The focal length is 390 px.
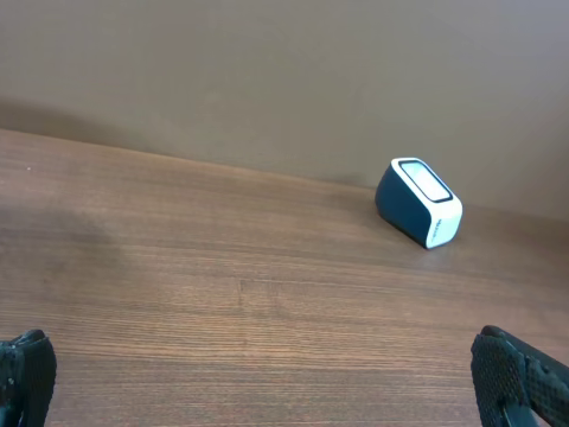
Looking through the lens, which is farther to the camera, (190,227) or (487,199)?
(487,199)

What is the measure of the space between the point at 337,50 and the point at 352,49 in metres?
0.02

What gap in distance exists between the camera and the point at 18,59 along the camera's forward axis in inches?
19.57

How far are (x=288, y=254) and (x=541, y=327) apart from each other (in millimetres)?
309

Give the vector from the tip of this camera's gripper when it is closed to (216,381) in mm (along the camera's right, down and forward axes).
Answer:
(-46, 90, 186)

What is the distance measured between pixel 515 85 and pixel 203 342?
63.0 cm

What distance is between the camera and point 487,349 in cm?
8.6

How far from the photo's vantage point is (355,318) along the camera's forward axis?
38.3cm

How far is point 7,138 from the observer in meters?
0.51

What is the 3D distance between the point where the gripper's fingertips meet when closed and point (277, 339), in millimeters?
248

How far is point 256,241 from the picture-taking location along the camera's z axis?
0.46 metres

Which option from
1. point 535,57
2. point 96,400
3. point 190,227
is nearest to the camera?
point 96,400

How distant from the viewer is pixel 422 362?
35.6 centimetres

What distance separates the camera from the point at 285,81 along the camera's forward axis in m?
0.57

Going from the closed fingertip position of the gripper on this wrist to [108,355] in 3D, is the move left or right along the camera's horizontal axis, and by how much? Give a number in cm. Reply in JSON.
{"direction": "left", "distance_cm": 12.4}

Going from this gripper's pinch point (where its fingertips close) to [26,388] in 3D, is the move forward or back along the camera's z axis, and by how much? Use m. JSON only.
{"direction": "back", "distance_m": 0.021}

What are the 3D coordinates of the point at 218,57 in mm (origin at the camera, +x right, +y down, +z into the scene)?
(-93, -219, 537)

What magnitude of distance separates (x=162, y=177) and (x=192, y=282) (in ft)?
0.72

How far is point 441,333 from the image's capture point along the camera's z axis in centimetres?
39.8

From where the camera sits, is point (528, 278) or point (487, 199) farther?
point (487, 199)

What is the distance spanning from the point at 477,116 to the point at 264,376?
0.57 meters

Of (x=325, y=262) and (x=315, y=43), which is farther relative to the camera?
(x=315, y=43)

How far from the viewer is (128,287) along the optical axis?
33.7cm

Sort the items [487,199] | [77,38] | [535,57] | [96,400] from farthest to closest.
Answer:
[487,199] → [535,57] → [77,38] → [96,400]

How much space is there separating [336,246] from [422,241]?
0.14 metres

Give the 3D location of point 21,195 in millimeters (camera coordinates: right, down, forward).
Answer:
(-289, -20, 412)

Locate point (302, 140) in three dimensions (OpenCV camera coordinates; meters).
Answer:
(0.029, -0.118, 0.626)
